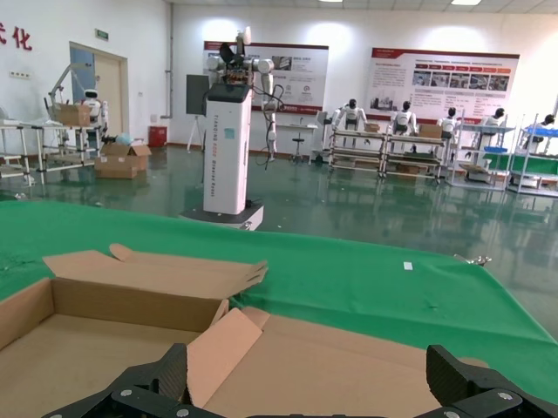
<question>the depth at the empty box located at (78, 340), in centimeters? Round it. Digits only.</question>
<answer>42</answer>
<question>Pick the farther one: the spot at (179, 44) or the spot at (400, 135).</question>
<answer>spot at (179, 44)</answer>
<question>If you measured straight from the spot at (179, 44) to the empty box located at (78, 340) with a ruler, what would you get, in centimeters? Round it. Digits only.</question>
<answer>748</answer>
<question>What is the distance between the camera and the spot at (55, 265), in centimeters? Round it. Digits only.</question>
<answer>51</answer>
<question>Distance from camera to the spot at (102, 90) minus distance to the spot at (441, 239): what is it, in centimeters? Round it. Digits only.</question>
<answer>252</answer>
